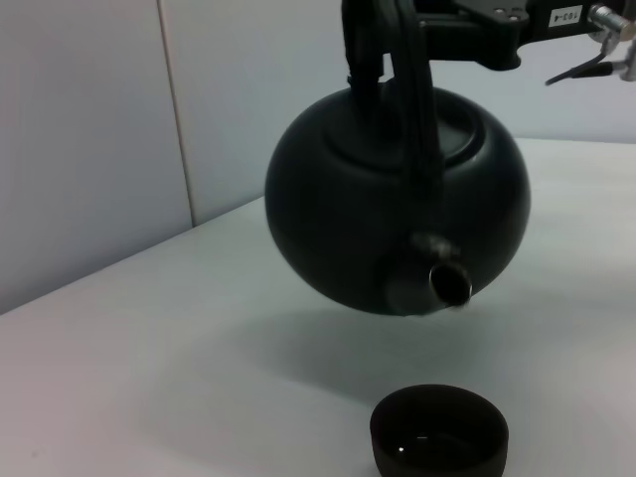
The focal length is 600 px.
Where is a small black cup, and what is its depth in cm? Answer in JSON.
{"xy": [431, 429], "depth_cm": 24.3}
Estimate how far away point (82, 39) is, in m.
0.44
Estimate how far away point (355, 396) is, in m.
0.30
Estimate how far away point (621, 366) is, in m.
0.30
